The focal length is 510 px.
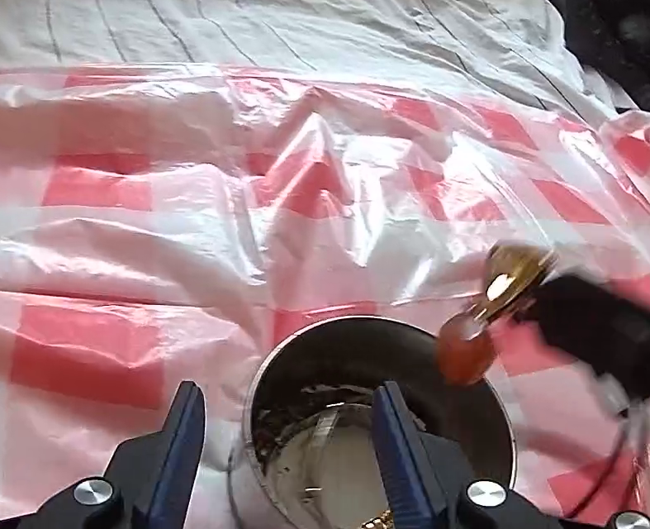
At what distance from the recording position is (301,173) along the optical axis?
11.52 inches

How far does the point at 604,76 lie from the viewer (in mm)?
679

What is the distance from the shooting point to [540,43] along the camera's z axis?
730mm

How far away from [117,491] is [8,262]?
15.2cm

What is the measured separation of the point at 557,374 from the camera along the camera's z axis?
241mm

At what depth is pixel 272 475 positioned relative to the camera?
0.18 meters

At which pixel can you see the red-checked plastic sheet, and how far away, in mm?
[40,259], 193 mm

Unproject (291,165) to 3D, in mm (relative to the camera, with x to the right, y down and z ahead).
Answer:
(-20, -58, 297)

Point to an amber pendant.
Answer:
(466, 360)

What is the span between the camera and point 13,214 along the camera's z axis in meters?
0.21

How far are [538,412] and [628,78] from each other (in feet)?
2.18

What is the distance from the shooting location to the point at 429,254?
10.96 inches

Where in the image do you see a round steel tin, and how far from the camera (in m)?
[486,421], 0.183 m

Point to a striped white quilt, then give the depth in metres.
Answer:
[206,3], 0.486 metres

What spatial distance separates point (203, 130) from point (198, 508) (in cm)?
21.5

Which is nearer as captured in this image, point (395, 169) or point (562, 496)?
point (562, 496)

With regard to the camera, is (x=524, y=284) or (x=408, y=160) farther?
(x=408, y=160)

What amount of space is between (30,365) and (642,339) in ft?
0.60

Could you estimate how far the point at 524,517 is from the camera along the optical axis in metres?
0.07

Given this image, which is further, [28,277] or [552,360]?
[552,360]

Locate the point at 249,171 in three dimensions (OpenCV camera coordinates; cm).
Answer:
(-4.3, -5.4, 28.9)
